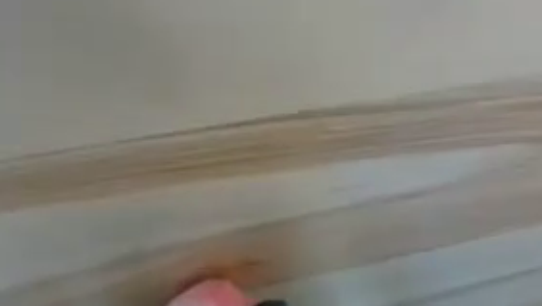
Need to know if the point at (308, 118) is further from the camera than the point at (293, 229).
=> No
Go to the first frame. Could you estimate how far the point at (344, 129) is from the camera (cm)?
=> 18.0cm
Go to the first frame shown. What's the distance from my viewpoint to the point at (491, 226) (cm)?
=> 24.8cm
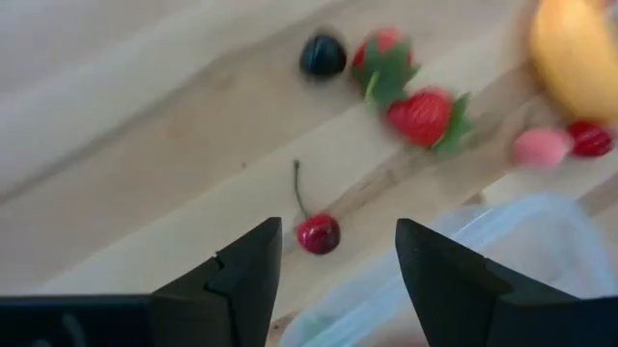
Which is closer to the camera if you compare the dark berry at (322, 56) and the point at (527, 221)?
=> The dark berry at (322, 56)
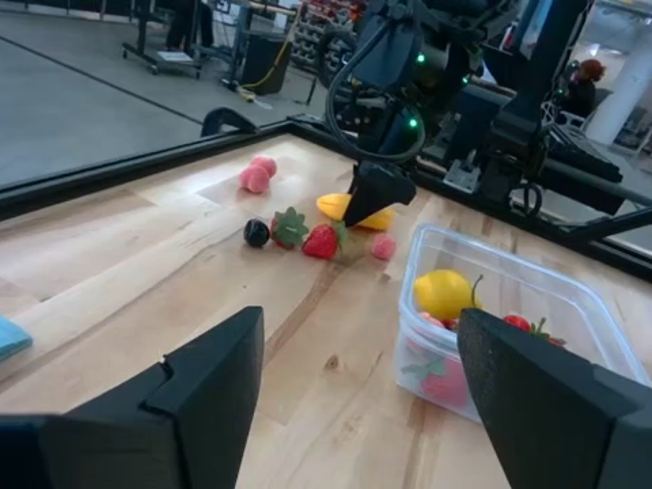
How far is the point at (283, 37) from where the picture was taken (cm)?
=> 363.5cm
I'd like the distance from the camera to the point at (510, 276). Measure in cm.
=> 41.9cm
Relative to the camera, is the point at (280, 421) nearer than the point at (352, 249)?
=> Yes
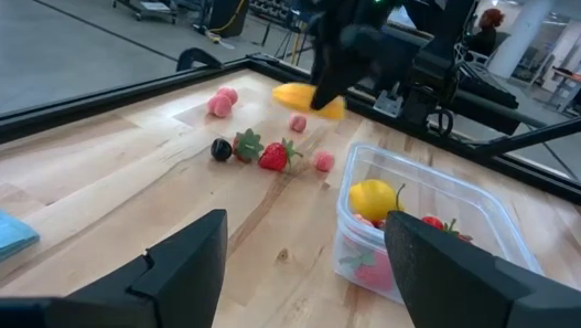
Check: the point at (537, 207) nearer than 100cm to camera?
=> Yes
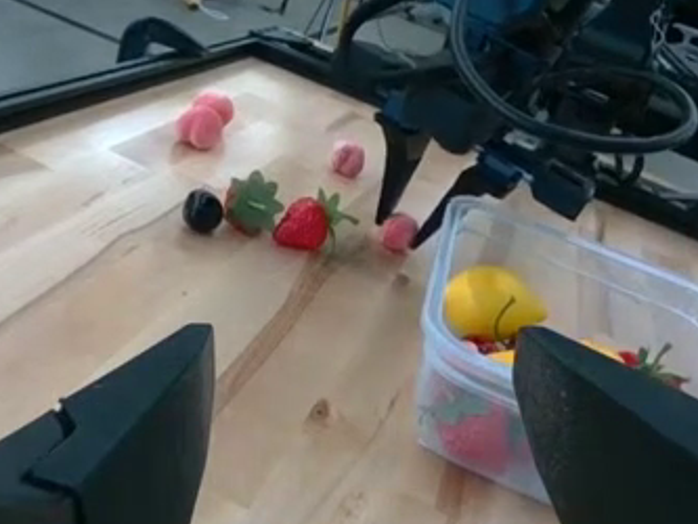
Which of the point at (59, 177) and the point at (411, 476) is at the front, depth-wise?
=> The point at (411, 476)
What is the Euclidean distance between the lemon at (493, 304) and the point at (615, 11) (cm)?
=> 42.0cm
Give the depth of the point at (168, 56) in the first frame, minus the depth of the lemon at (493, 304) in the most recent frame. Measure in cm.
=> -24.3cm
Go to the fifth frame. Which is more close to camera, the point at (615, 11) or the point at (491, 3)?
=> The point at (491, 3)
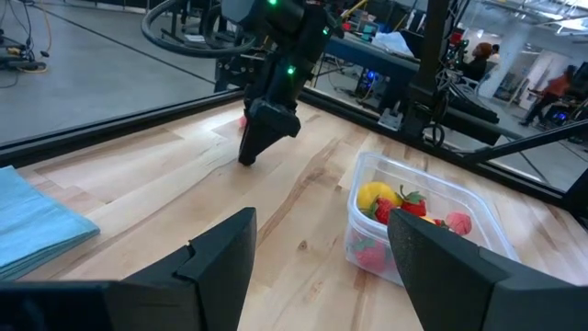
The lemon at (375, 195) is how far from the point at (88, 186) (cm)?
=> 33.3cm
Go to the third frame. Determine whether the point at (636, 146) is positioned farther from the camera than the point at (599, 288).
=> Yes
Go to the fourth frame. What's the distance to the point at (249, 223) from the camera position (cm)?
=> 35.4cm
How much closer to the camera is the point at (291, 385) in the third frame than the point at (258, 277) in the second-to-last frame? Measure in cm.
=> 11.6cm
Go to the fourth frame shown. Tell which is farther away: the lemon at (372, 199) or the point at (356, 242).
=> The lemon at (372, 199)
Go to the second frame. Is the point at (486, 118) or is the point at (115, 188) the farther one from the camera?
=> The point at (486, 118)
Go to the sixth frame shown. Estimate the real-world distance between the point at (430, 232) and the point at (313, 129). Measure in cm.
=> 58.3cm
